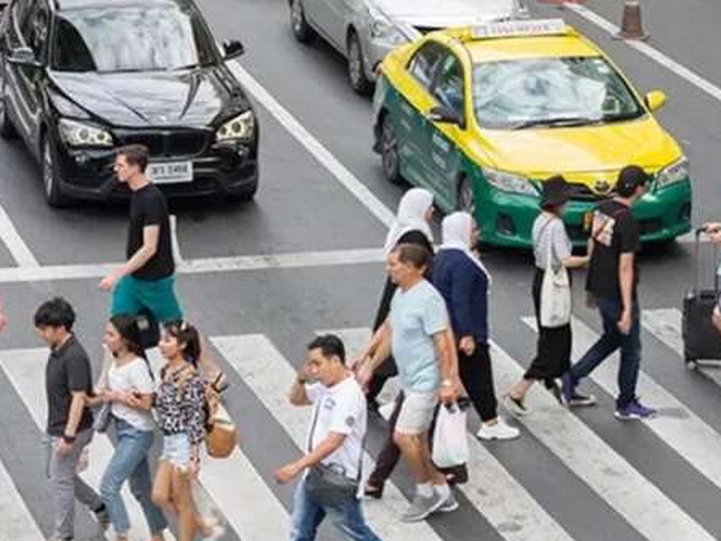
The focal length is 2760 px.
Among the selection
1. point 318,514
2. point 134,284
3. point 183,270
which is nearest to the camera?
point 318,514

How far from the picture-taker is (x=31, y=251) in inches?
901

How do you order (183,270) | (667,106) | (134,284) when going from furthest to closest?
(667,106) > (183,270) > (134,284)

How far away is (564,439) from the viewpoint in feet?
62.3

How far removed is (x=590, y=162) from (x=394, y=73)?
3.07 meters

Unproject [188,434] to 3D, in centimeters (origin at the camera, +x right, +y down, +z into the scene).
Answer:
(-100, 96, 1610)

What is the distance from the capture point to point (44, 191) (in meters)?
24.5

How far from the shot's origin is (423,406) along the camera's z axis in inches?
667

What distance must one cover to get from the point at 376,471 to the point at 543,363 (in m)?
1.91

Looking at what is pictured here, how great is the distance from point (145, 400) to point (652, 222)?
25.2ft

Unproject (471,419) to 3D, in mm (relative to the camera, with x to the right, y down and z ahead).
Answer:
(774, 1044, 19312)

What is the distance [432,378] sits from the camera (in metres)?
16.9

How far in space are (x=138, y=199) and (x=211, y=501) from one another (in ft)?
7.84

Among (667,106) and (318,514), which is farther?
(667,106)

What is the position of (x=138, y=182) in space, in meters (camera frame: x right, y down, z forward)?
(-1.50, -0.60, 18.70)

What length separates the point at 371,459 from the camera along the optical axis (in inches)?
730

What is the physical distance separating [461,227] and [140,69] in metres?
7.31

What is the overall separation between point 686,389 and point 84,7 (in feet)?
25.6

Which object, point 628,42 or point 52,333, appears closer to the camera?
point 52,333

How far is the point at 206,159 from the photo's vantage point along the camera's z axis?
23.7 meters

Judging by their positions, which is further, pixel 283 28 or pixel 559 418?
pixel 283 28

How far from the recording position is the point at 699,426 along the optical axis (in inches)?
757

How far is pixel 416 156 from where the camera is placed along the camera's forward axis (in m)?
24.3
